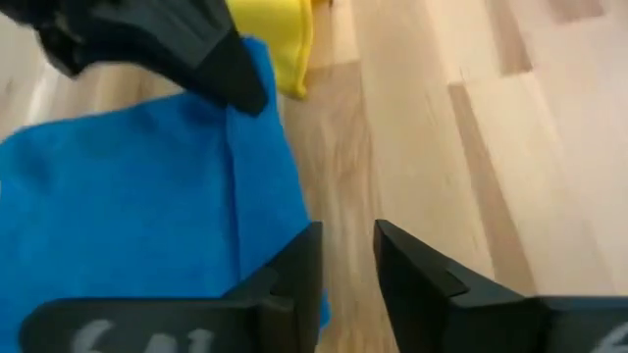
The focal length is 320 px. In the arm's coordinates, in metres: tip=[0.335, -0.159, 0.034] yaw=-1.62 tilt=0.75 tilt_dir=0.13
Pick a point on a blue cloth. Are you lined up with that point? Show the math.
Blue cloth: at (151, 200)
Going straight down, the gripper lands at: (353, 255)
Offset right in the picture ≈ -0.116 m
Offset up in the picture ≈ 0.035 m
Picture right, in the arm's axes = (cos(yaw), sin(yaw)) = (cos(-1.62), sin(-1.62)) = (-0.049, -0.999)
Picture up, in the arm's axes = (-sin(yaw), cos(yaw)) = (0.999, -0.049)
Move = offset right × picture right + offset up × picture up = -0.116 × (-0.049, -0.999) + 0.035 × (0.999, -0.049) = (0.041, 0.114) m
Target = tip + move = (0.335, -0.159) + (0.041, 0.114) = (0.376, -0.045) m
Length of the move = √(0.041² + 0.114²) = 0.121 m
Lined up (within 0.02 m)? 0.121 ≥ 0.02, so no
